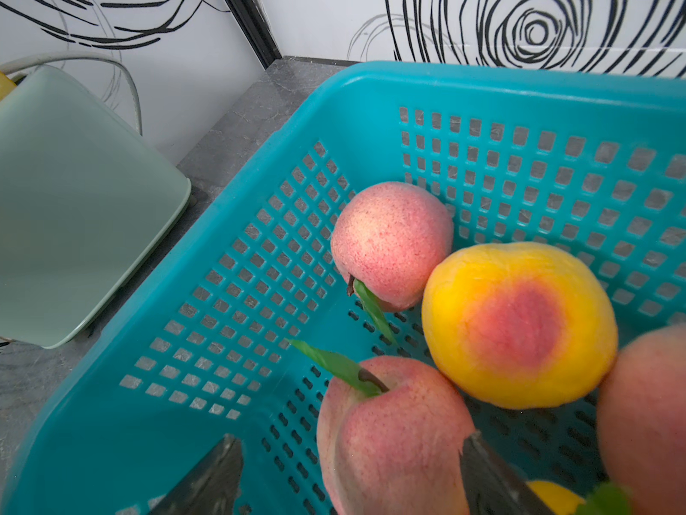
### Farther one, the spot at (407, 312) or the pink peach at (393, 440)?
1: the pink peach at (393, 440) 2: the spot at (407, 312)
2: the spot at (407, 312)

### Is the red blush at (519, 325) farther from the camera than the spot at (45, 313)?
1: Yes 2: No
2: No

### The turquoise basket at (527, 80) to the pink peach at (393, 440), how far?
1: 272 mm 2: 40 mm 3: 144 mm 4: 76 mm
3: 144 mm

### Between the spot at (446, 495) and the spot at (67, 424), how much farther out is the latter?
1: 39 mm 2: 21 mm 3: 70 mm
1: 39 mm

